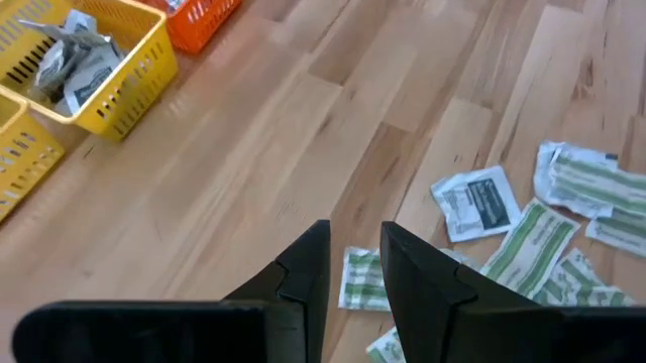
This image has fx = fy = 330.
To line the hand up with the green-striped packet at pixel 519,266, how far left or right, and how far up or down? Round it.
Right by 5 inches, down by 3 inches
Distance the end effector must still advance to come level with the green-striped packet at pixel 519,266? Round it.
3 inches
